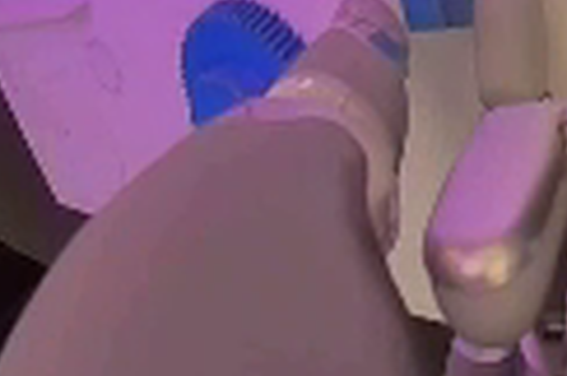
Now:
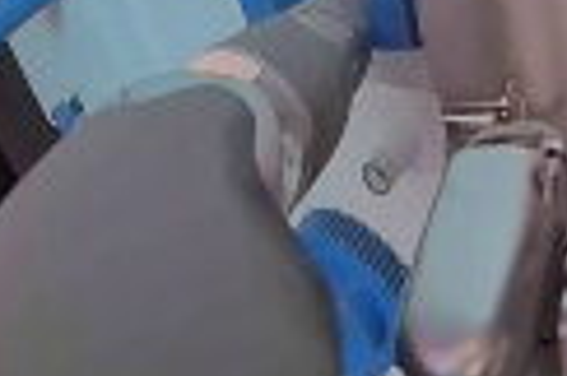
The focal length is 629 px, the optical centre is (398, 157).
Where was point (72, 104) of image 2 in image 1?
out of view
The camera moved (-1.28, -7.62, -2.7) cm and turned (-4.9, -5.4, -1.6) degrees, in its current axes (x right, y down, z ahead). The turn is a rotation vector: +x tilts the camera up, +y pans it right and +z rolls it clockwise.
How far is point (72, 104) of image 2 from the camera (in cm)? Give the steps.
In image 1: out of view, so can't triangulate
Depth ≈ 30.6 cm
